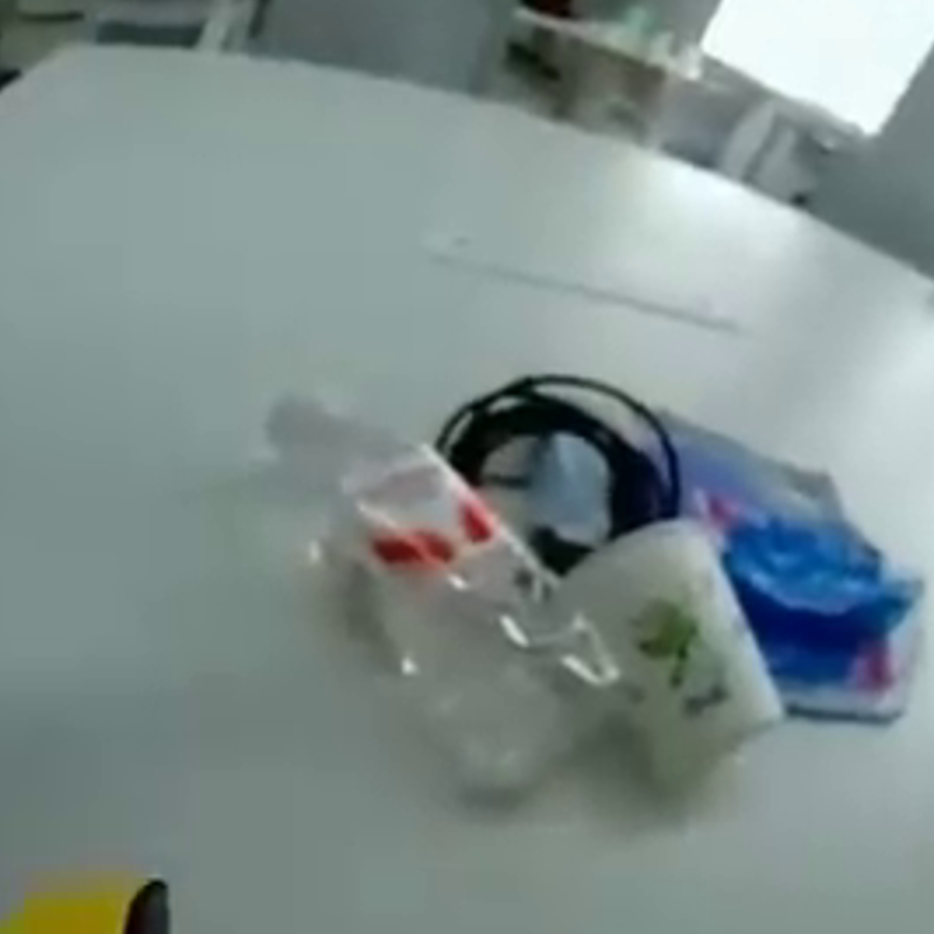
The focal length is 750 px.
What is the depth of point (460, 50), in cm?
111.1
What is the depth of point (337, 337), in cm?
39.6
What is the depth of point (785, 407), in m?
0.556
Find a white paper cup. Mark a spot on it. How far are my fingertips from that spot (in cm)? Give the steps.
Where the fingertips would meet: pixel (531, 856), depth ~ 12.4 cm
White paper cup: pixel (655, 592), depth ~ 25.9 cm
Forward = object depth - fingertip depth = 25.9 - 12.4 = 13.5 cm
Right of the fingertips ~ 4.1 cm
Down from the fingertips ~ -4.2 cm
Straight-line distance = sqrt(forward**2 + right**2 + down**2) = sqrt(13.5**2 + 4.1**2 + (-4.2)**2) = 14.7 cm
